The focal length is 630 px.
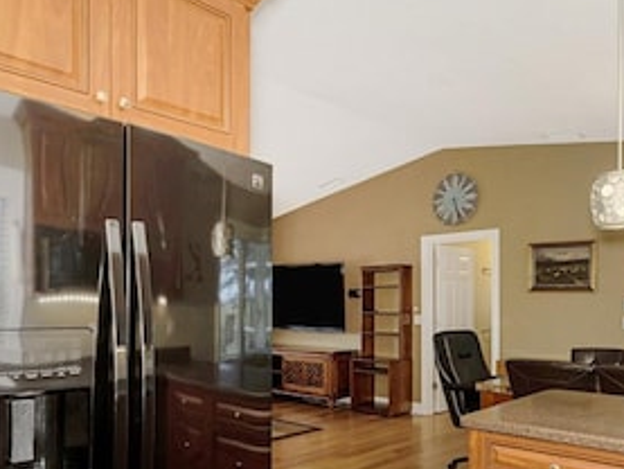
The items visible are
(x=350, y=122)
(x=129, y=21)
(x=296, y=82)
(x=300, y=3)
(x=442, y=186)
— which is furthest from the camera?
(x=442, y=186)

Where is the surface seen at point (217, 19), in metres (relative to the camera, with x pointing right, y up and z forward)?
(-0.29, 0.66, 2.06)

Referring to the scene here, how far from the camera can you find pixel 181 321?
1.62m

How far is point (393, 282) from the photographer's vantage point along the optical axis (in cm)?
710

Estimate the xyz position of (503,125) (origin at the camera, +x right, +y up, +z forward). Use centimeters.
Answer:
(152, 84, 506)

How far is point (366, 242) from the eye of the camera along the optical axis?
7406mm

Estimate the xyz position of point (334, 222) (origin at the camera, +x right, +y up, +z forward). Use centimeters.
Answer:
(29, 12, 774)

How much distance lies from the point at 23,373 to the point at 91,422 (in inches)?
7.9

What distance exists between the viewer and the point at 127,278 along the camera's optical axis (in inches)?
59.4

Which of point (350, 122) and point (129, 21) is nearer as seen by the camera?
point (129, 21)

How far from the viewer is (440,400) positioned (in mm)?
6795

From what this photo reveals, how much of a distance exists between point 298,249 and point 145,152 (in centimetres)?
647

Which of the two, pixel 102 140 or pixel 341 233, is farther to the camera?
pixel 341 233

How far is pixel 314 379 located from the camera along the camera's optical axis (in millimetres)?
7254

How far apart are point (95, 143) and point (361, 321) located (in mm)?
5992

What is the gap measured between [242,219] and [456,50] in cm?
202

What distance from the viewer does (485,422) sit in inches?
84.2

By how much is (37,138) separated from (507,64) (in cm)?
277

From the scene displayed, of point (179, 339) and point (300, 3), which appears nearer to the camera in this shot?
point (179, 339)

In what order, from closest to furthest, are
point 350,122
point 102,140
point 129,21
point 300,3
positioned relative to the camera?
point 102,140, point 129,21, point 300,3, point 350,122

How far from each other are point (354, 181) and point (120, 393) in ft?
19.6

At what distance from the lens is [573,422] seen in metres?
2.05

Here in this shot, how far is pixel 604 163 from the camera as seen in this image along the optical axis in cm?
558
